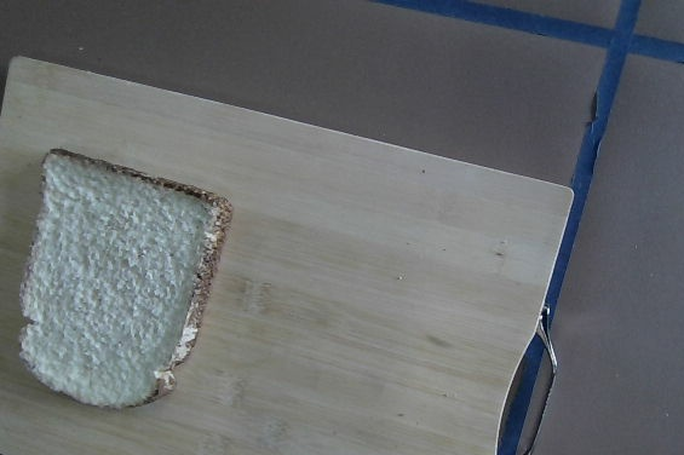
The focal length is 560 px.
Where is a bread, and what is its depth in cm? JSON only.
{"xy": [127, 245], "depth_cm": 32.6}
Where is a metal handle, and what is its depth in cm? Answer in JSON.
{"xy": [541, 332], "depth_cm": 32.3}
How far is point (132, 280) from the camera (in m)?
0.329
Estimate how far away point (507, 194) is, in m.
0.310
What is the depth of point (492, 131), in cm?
31.7
